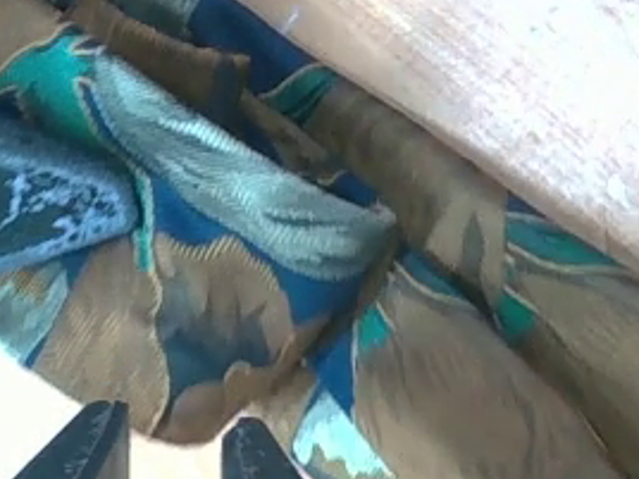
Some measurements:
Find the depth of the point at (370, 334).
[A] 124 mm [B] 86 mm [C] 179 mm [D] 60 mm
C

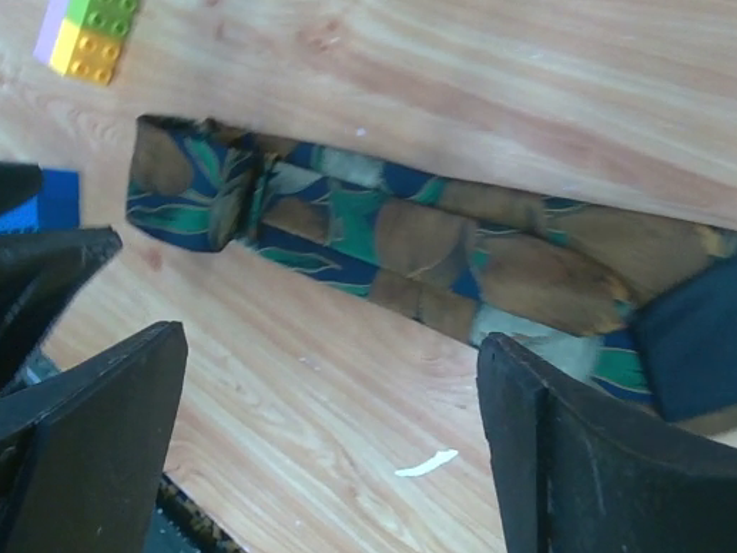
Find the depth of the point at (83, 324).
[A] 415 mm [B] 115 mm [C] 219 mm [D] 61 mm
A

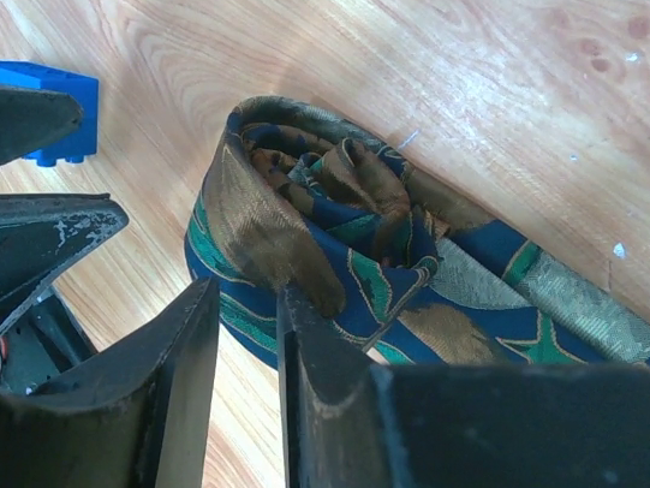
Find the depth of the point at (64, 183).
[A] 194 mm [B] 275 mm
B

